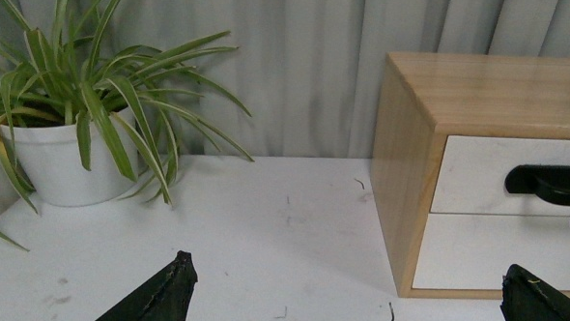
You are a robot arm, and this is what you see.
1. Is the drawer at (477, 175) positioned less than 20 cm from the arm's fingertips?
No
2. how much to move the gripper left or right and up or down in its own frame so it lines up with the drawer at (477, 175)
Right: 14.2 cm / down: 9.8 cm
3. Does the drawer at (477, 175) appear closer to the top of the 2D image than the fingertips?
Yes
